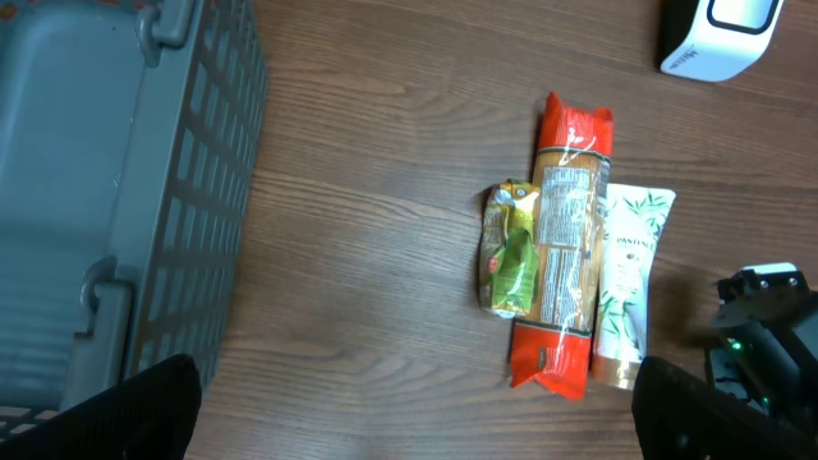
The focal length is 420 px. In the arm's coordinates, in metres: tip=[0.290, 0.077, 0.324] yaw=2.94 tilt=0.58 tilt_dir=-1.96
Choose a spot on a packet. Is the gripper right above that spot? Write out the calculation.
Packet: at (509, 260)
Going straight down, the gripper lands at: (369, 299)
Error right in the image ≈ 0.130 m
Error up in the image ≈ 0.040 m
Image right, in the arm's axes = (cos(yaw), sin(yaw)) = (cos(2.94), sin(2.94)) = (-0.980, 0.200)
Image up, in the arm's axes = (-sin(yaw), cos(yaw)) = (-0.200, -0.980)
Move = error right × image right + error up × image up = 0.130 × (-0.980, 0.200) + 0.040 × (-0.200, -0.980) = (-0.135, -0.013) m
Goal = tip + move = (0.290, 0.077) + (-0.135, -0.013) = (0.155, 0.064) m
Distance to move = √((-0.135)² + (-0.013)²) = 0.136 m
Lined up (within 0.02 m)? 0.136 ≥ 0.02, so no
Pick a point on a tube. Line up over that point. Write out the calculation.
Tube: at (640, 205)
Going straight down, the gripper lands at: (369, 299)
Error right in the image ≈ 0.286 m
Error up in the image ≈ 0.101 m
Image right, in the arm's axes = (cos(yaw), sin(yaw)) = (cos(2.94), sin(2.94)) = (-0.980, 0.200)
Image up, in the arm's axes = (-sin(yaw), cos(yaw)) = (-0.200, -0.980)
Move = error right × image right + error up × image up = 0.286 × (-0.980, 0.200) + 0.101 × (-0.200, -0.980) = (-0.300, -0.042) m
Goal = tip + move = (0.290, 0.077) + (-0.300, -0.042) = (-0.010, 0.035) m
Distance to move = √((-0.300)² + (-0.042)²) = 0.303 m
Already lined up (within 0.02 m)? 0.303 ≥ 0.02, so no
